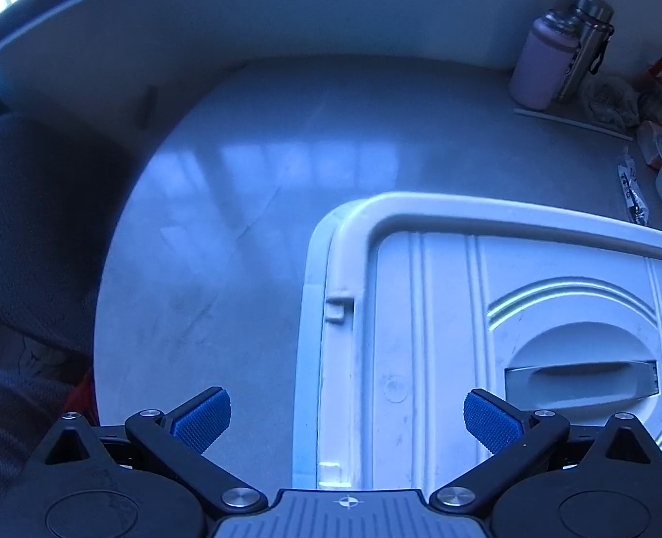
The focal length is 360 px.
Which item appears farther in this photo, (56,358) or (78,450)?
(56,358)

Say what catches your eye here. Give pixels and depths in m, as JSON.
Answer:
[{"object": "recessed grey handle", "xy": [580, 379], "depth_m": 0.167}, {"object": "grey table", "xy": [238, 200], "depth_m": 0.444}]

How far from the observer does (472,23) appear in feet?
1.642

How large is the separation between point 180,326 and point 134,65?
561mm

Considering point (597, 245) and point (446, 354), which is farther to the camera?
point (597, 245)

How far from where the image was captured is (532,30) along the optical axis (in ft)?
1.367

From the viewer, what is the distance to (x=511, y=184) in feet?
1.483

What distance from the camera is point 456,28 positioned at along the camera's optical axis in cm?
51.8

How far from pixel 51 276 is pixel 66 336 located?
0.126m

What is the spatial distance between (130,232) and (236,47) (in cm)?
39.4

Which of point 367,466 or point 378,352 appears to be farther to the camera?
point 378,352

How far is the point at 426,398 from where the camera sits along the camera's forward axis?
17.0 centimetres

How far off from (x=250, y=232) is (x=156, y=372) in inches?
7.52

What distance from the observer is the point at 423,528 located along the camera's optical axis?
0.049 meters

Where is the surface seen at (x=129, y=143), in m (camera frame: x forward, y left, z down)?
(0.752, 0.485, -0.312)

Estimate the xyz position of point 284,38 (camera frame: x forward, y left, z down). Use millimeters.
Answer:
(560, 88, -414)

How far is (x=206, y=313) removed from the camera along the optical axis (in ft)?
1.242

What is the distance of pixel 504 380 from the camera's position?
171mm
